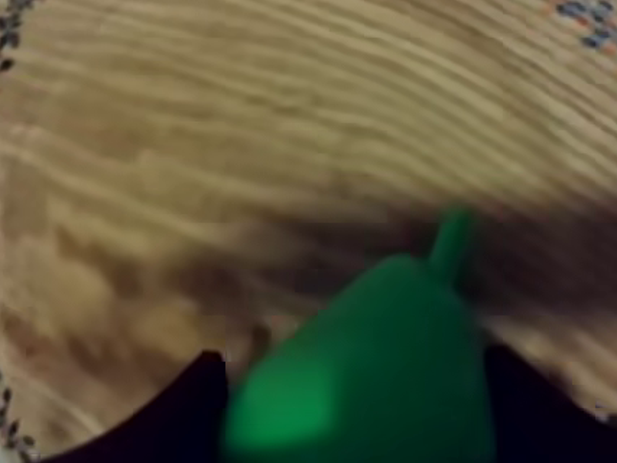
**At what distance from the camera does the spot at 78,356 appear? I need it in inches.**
8.9 in

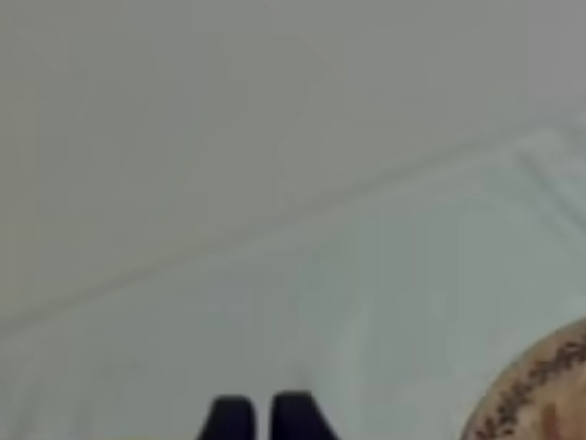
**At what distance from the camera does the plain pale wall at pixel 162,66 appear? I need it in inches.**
25.2 in

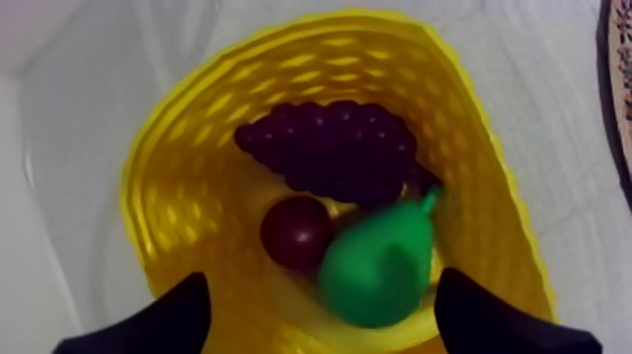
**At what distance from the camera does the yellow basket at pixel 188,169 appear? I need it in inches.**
8.4 in

